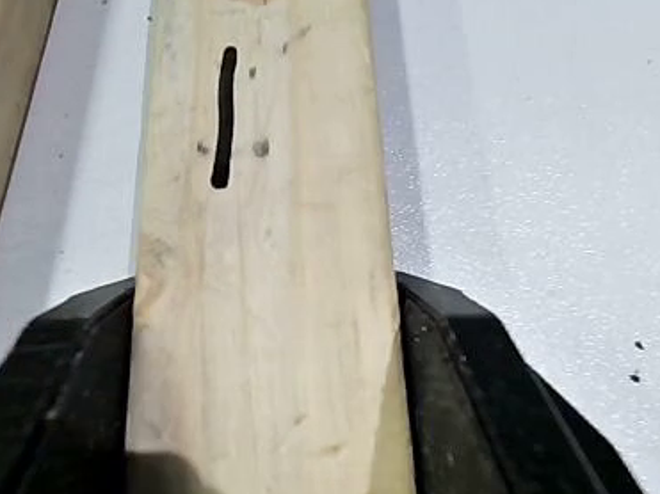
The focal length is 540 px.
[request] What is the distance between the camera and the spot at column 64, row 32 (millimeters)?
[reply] 130 millimeters
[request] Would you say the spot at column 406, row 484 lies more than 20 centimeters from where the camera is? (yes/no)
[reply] no
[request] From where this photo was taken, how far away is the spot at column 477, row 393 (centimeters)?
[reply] 6.5 centimeters
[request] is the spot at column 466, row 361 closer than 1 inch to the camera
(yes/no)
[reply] no
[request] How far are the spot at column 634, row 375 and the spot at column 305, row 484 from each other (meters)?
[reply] 0.069 meters
